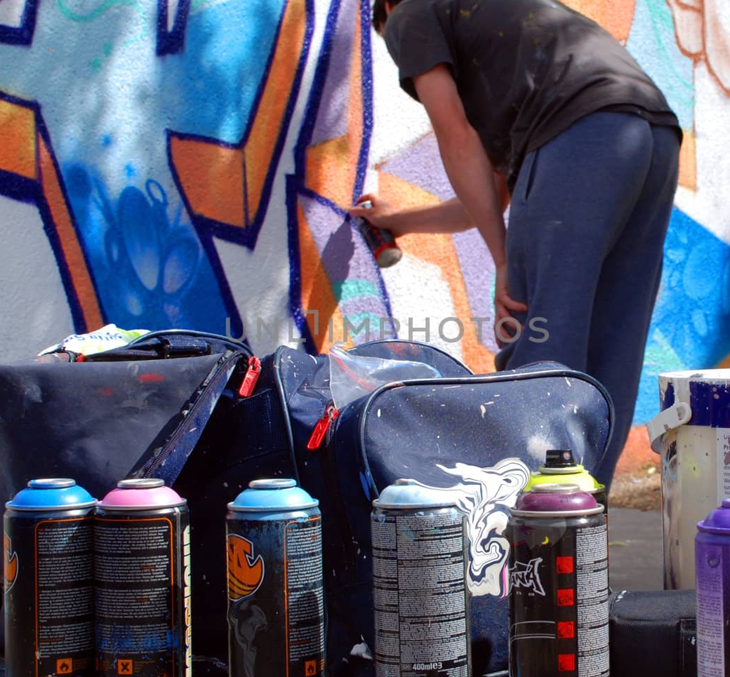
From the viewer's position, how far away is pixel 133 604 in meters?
2.10

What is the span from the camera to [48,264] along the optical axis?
4.23m

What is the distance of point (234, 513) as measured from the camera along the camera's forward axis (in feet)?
6.83

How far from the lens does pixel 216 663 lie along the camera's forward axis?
2405mm

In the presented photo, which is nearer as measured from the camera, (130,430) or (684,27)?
(130,430)

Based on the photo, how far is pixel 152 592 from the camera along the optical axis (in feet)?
6.92

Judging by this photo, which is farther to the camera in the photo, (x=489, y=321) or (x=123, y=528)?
(x=489, y=321)

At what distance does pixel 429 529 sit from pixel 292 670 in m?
0.32

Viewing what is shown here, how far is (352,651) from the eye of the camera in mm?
2336

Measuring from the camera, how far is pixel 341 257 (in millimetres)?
4972

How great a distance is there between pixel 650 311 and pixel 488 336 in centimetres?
191

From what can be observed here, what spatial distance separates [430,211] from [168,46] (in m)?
1.09

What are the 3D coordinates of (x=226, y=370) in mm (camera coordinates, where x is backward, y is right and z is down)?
(-2470, -264, 61)

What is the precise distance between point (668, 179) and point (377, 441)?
1.62 metres

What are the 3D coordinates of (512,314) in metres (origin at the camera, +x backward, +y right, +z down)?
(-3.55, 0.40, -0.07)

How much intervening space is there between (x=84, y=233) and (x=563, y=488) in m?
2.70

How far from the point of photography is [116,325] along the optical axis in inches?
172

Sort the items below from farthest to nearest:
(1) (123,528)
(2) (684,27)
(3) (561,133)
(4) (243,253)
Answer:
(2) (684,27), (4) (243,253), (3) (561,133), (1) (123,528)

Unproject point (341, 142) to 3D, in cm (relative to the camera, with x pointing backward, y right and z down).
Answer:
(-500, -9, -76)

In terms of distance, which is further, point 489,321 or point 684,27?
point 684,27

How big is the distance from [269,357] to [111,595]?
0.60 metres

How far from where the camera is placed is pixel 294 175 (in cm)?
486

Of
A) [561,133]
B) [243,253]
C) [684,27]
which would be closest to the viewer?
[561,133]
